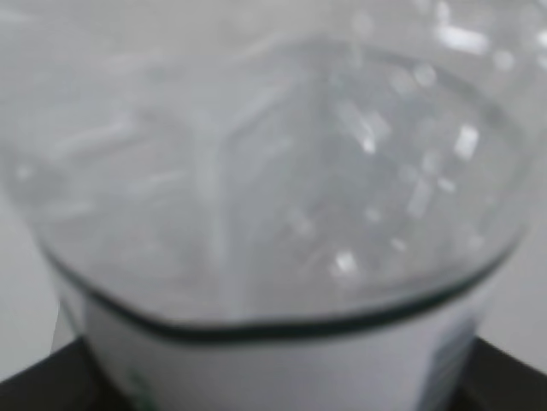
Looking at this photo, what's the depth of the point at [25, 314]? It's roughly 33.7cm from the lens.
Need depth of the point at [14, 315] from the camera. Its depth is about 32.5cm.
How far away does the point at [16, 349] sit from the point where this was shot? 32.7cm, roughly.
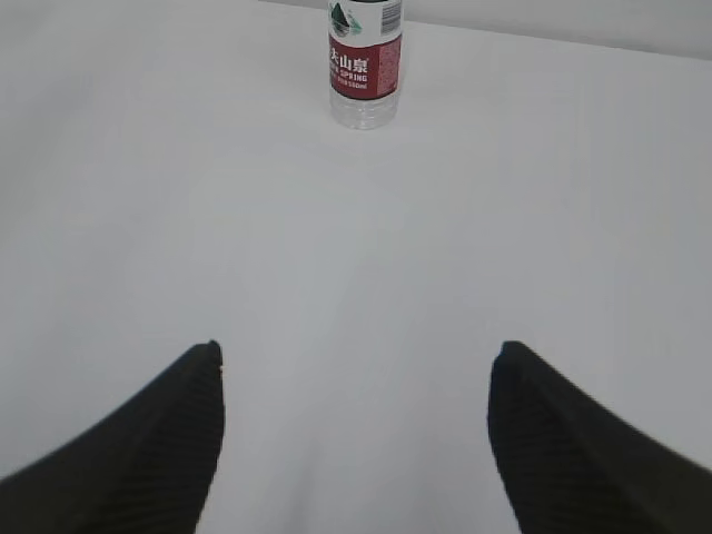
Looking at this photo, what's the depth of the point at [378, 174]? It's roughly 46.5cm from the lens.
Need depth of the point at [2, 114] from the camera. Its depth is about 50.4cm.
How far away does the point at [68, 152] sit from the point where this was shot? 47.4cm, roughly.
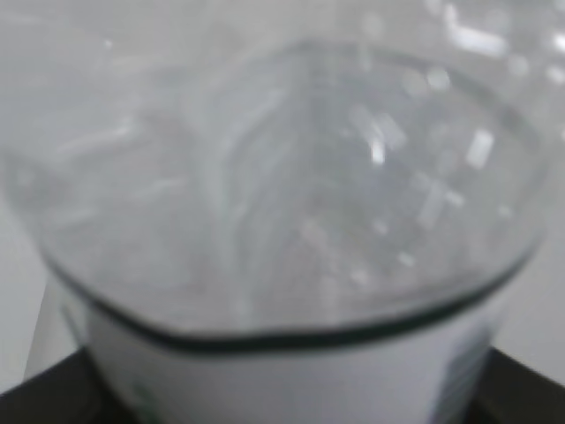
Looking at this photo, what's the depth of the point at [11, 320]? It's roughly 33.8cm from the lens.
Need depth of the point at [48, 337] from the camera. Its depth is about 38.1cm.
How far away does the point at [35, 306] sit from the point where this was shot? 36.4cm, roughly.
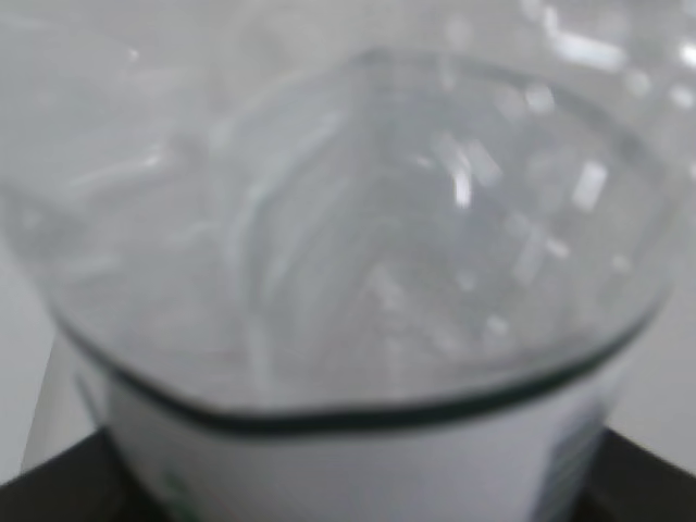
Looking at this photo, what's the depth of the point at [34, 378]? It's roughly 35.9cm from the lens.
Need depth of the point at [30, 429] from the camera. Its depth is about 35.7cm.
